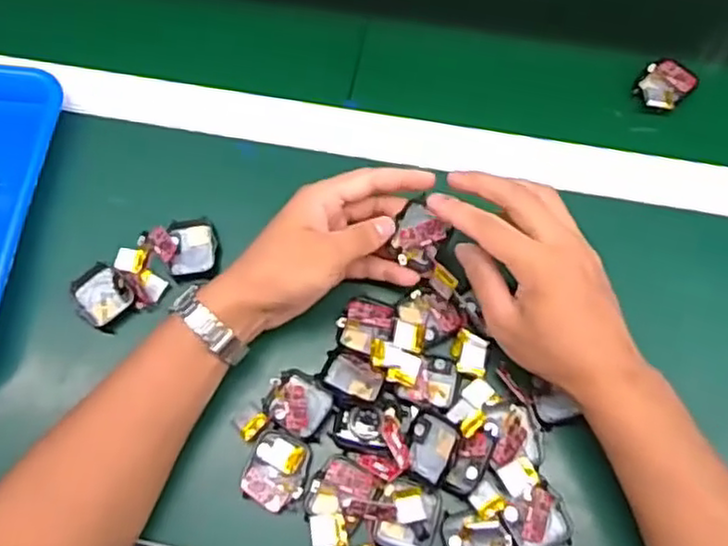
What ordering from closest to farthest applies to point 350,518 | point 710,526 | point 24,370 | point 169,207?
point 710,526
point 350,518
point 24,370
point 169,207

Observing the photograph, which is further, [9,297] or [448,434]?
[9,297]

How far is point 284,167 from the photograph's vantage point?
59.4 centimetres

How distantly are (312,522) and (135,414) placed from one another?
0.13 m

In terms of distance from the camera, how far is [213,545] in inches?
16.92

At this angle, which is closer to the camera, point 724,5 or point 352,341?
point 352,341

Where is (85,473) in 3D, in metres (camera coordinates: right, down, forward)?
(-0.156, 0.112, 0.381)

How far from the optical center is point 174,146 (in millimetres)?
555

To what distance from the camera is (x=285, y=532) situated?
1.407 ft

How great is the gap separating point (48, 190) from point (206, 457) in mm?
228

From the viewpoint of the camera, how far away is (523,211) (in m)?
0.41

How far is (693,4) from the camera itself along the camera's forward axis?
3.771ft

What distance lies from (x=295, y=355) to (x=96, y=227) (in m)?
0.18

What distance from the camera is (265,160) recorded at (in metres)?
0.59

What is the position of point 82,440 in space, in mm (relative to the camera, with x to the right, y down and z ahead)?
(-160, 95, 385)

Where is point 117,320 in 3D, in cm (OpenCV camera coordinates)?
(-17.5, 3.4, 48.0)

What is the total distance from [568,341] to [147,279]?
11.34 inches

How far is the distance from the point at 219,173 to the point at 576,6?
37.44 inches

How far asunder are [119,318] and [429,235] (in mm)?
227

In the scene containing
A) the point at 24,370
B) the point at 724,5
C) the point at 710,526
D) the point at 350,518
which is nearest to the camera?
the point at 710,526

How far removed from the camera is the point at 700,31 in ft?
3.80

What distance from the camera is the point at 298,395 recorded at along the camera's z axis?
457 millimetres
